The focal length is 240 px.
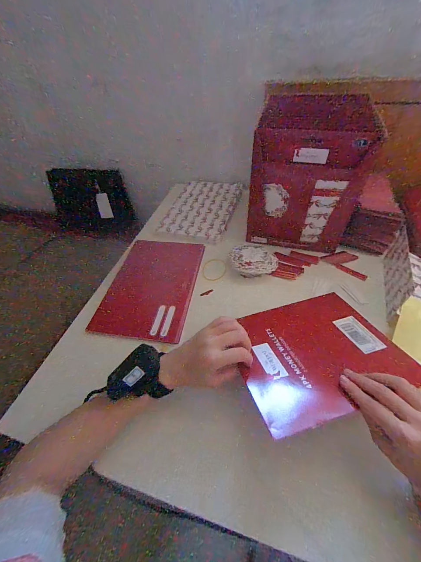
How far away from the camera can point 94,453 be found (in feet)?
0.957

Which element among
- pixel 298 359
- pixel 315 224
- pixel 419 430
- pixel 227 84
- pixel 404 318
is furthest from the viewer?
pixel 227 84

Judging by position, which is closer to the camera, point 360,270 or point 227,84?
point 360,270

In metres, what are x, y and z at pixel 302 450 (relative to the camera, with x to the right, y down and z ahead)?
(0.122, 0.224, 0.317)

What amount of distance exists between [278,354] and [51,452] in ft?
0.994

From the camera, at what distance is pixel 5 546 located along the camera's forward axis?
22.5 cm

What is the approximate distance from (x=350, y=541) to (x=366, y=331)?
25.7cm

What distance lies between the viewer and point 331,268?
514 mm

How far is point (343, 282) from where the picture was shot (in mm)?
484

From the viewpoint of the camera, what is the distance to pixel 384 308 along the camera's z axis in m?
0.432

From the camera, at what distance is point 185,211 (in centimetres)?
66.4

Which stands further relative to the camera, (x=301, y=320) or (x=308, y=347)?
(x=301, y=320)

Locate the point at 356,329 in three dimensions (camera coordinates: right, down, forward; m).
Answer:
(0.230, 0.077, 0.382)

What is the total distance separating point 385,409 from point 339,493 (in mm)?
132

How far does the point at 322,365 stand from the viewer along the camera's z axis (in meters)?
0.331

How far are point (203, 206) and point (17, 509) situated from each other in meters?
0.634

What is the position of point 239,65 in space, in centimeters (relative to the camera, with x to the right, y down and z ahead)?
(7.2, -53.7, 61.2)

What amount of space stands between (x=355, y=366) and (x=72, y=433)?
0.369m

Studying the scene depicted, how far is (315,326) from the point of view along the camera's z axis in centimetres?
39.2

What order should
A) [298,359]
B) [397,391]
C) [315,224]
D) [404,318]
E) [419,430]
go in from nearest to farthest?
[419,430] → [397,391] → [298,359] → [404,318] → [315,224]

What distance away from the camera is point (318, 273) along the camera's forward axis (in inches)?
19.83

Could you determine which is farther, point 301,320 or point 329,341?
point 301,320

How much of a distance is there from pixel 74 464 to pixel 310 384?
11.73 inches
